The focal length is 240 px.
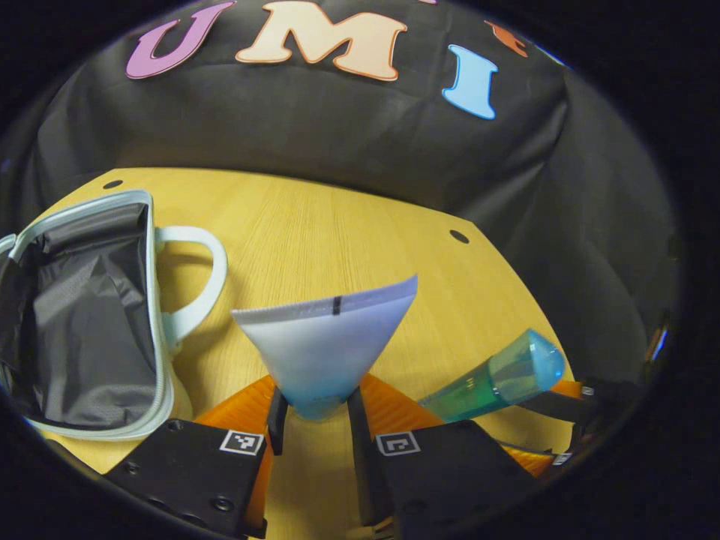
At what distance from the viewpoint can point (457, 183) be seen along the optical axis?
56.6 centimetres

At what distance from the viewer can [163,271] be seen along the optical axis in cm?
20.2

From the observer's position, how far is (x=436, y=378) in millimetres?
211

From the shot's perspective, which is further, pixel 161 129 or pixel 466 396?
pixel 161 129

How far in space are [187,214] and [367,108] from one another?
42.8cm

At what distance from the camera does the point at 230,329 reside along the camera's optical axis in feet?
0.607

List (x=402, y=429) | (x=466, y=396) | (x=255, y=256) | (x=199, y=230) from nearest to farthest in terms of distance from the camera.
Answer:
(x=402, y=429), (x=466, y=396), (x=199, y=230), (x=255, y=256)

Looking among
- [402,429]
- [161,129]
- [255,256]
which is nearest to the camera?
[402,429]

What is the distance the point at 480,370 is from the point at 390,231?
0.345 metres

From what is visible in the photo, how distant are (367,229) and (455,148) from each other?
1.167 feet

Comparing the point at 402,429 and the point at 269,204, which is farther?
the point at 269,204

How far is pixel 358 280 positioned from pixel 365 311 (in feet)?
0.765

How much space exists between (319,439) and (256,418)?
8.7 centimetres

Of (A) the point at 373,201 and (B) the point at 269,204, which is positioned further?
(A) the point at 373,201

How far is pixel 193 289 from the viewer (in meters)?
0.201

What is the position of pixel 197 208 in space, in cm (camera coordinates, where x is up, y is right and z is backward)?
(11.9, -26.3, -31.8)

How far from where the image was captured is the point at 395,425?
3.01 inches

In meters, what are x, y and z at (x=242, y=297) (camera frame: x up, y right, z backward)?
(-0.031, -0.116, -0.218)

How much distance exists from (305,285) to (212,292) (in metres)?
0.109

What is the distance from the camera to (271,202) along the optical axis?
0.395 metres

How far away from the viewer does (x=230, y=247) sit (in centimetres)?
27.0

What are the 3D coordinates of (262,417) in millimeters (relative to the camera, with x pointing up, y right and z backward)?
(-71, -38, -77)

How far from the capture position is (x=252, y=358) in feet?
0.566
